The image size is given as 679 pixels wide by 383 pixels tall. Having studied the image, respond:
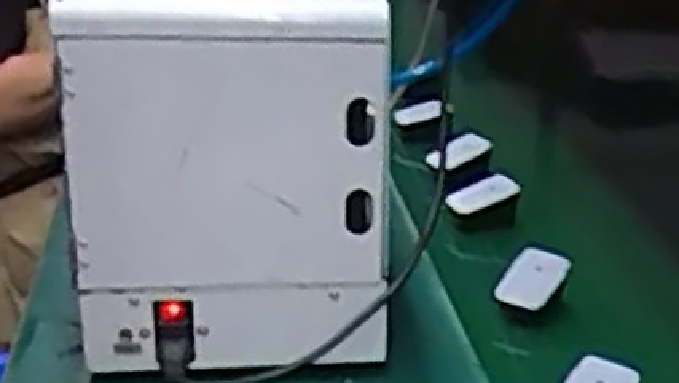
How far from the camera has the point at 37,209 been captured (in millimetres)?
1456

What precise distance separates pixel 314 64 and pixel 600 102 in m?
1.084

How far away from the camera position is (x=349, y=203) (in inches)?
31.20

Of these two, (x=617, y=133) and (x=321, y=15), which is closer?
(x=321, y=15)

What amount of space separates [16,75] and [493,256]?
26.41 inches

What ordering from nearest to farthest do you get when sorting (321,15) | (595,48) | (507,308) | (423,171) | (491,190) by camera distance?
(321,15), (507,308), (491,190), (423,171), (595,48)

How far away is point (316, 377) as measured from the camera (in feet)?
2.703

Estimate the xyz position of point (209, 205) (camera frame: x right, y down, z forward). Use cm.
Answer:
(-8.8, 1.0, 79.7)

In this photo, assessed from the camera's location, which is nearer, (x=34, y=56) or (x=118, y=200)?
(x=118, y=200)

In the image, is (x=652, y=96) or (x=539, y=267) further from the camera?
(x=652, y=96)

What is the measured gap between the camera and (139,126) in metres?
0.770

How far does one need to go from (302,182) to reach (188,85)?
0.101 m

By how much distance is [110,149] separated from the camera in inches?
30.56

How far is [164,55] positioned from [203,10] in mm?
38

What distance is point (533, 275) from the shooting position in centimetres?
95.7

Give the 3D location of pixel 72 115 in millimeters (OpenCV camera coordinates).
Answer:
(-173, -49, 769)

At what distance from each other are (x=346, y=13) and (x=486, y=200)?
1.423 ft

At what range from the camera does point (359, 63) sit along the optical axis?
75.6 centimetres

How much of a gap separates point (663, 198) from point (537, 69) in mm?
309

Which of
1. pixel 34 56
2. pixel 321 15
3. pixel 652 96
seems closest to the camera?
pixel 321 15

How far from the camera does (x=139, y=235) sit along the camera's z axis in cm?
79.9

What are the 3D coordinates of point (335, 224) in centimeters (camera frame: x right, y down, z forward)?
(-0.2, 2.3, 80.0)

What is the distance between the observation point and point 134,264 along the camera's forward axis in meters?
0.802
